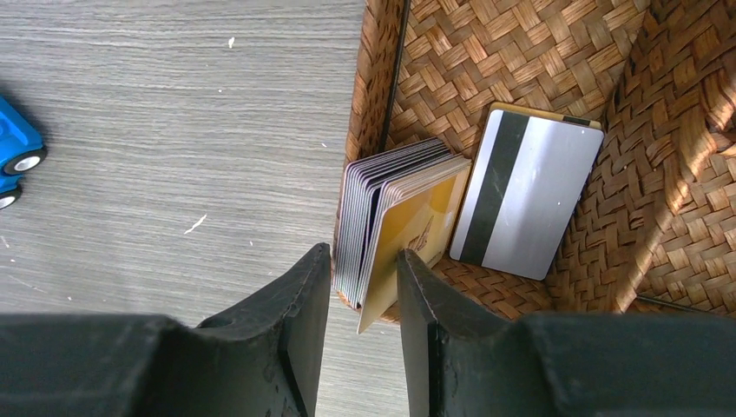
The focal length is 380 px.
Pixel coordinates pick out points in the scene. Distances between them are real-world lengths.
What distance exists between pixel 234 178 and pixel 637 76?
0.718 feet

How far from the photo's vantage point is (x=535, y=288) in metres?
0.20

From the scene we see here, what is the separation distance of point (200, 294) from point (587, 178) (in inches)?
10.47

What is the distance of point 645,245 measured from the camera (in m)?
0.13

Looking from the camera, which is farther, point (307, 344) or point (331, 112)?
point (331, 112)

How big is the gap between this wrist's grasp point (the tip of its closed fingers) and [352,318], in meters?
0.13

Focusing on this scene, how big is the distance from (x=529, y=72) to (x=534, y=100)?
1.4 centimetres

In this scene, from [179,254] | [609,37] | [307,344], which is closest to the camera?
[307,344]

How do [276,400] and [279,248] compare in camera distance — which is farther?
[279,248]

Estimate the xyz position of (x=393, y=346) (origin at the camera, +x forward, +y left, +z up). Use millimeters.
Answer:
(262, -16, -95)

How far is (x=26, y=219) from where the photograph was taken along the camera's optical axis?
11.42 inches

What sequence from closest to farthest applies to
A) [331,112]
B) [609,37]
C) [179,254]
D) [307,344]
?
[307,344] < [609,37] < [331,112] < [179,254]

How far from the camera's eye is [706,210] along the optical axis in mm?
187

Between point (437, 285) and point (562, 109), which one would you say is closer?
point (437, 285)

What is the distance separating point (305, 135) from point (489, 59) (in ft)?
0.35

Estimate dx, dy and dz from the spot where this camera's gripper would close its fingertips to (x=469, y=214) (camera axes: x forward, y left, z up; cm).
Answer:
(5.5, -5.7, 1.5)

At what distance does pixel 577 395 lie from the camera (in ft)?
0.10

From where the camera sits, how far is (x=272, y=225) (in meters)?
0.25

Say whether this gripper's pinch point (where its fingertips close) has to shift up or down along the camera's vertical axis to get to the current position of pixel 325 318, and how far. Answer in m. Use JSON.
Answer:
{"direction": "down", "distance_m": 0.019}

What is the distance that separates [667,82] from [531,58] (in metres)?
0.06

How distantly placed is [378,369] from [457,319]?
0.22 meters

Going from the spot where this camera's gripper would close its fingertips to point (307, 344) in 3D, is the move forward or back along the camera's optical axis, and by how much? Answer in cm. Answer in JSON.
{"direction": "back", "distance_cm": 6.1}

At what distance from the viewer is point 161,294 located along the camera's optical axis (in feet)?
0.95

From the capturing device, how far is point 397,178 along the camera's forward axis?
13.9cm

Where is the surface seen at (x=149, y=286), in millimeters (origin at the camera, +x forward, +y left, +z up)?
(289, 171, -59)

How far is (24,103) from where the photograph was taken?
25.0 cm

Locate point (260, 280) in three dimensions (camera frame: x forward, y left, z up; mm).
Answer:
(265, 77, -50)
